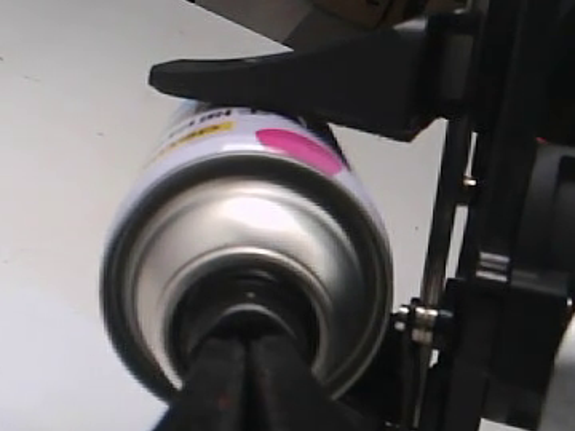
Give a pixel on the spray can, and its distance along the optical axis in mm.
(251, 245), 141 mm
